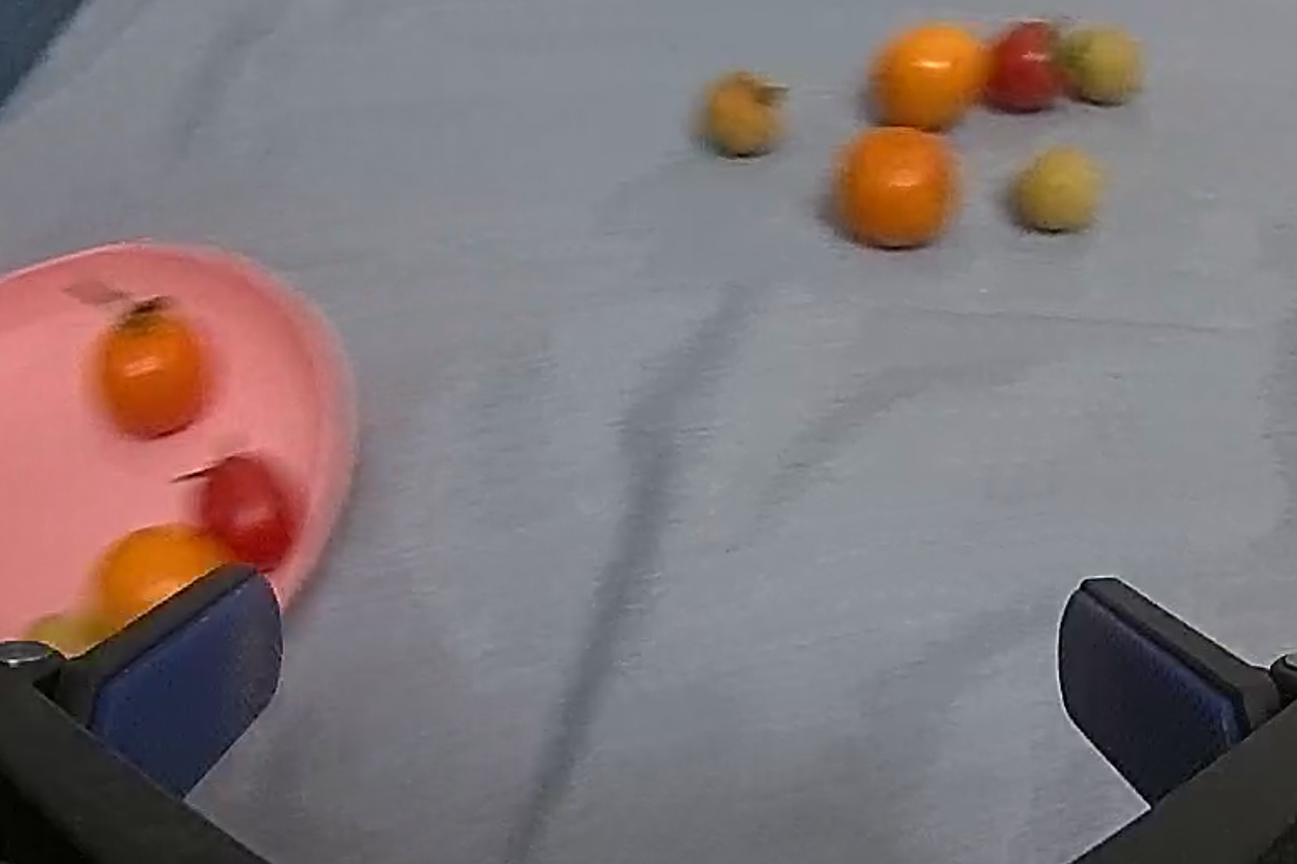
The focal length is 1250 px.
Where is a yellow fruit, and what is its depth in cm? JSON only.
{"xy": [1059, 193], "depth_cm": 37.7}
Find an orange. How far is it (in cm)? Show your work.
Location: (901, 187)
Edge pixels: (891, 249), (901, 129)
Size in the image = √((901 − 891)² + (249 − 129)²) = 120 px
Real size ≈ 3.8 cm
Distance from the camera = focal length × real size ÷ size in the image = 1250 × 3.8 ÷ 120 = 39.6 cm
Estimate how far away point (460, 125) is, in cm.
46.5
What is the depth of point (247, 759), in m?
0.282
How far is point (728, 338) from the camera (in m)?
0.369
